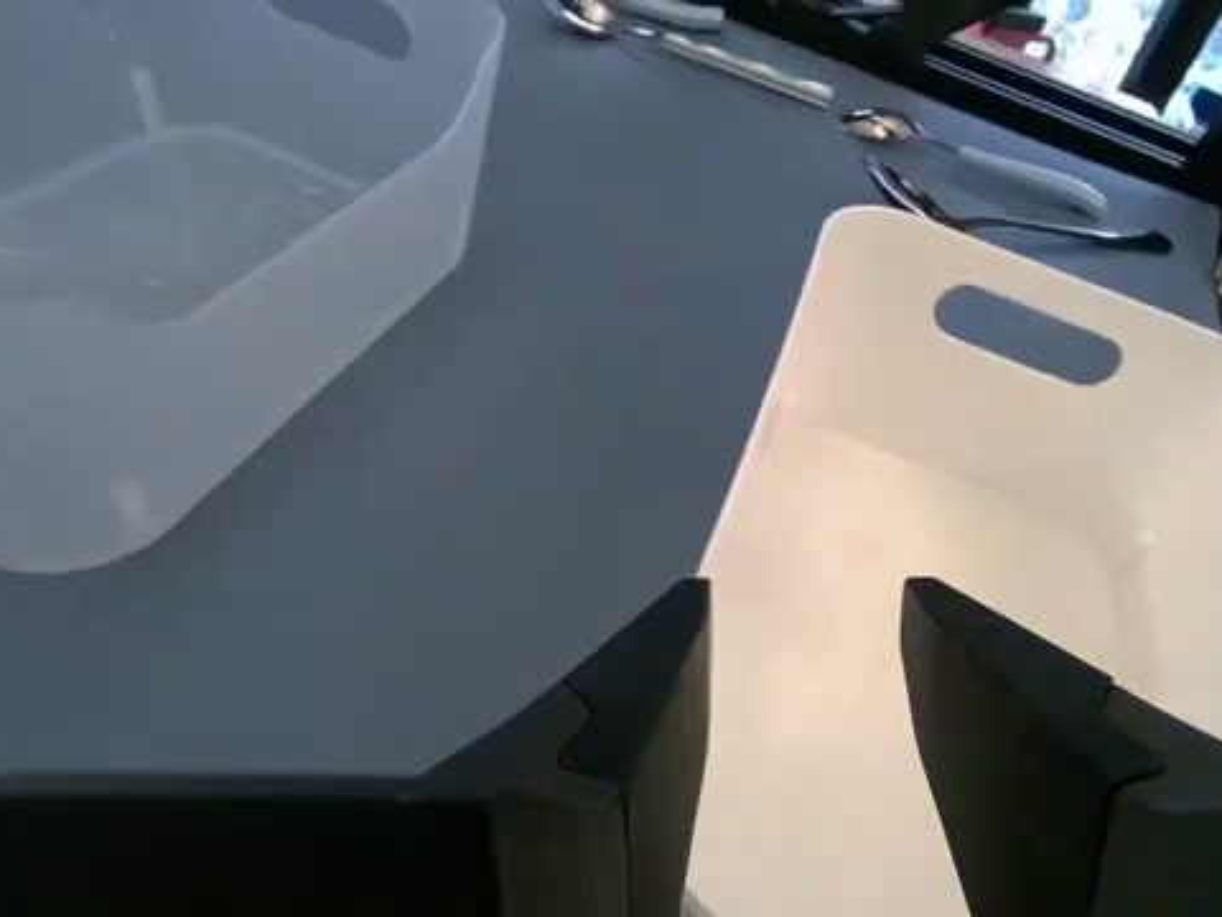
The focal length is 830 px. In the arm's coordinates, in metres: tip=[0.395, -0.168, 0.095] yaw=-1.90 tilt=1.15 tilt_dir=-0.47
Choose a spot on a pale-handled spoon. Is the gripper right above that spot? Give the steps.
Pale-handled spoon: pixel (877, 126)
Spot straight below the gripper: (642, 861)
Gap right in the picture ≈ 0.097 m
Gap up in the picture ≈ 0.388 m
Picture right, in the arm's axes = (cos(yaw), sin(yaw)) = (cos(-1.90), sin(-1.90)) = (-0.323, -0.946)
Picture up, in the arm's axes = (-sin(yaw), cos(yaw)) = (0.946, -0.323)
Move = gap right × picture right + gap up × picture up = 0.097 × (-0.323, -0.946) + 0.388 × (0.946, -0.323) = (0.336, -0.217) m
New position = tip + move = (0.395, -0.168) + (0.336, -0.217) = (0.731, -0.385) m
Distance to move = √(0.336² + (-0.217)²) = 0.400 m
Lined up (within 0.02 m)? 0.400 ≥ 0.02, so no
